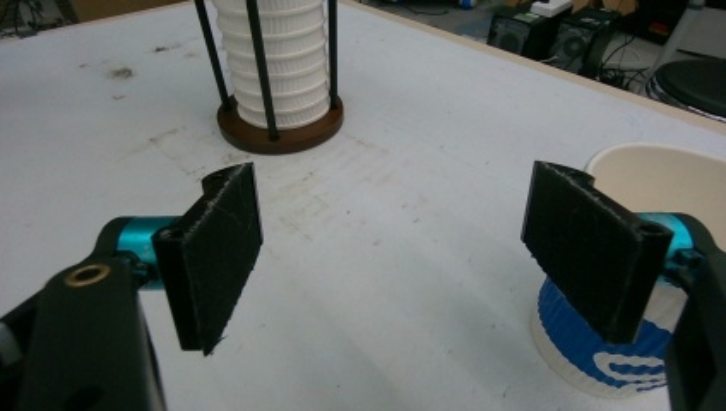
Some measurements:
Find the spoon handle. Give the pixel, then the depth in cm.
I don't see a spoon handle.
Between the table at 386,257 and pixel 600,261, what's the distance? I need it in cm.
14.9 cm
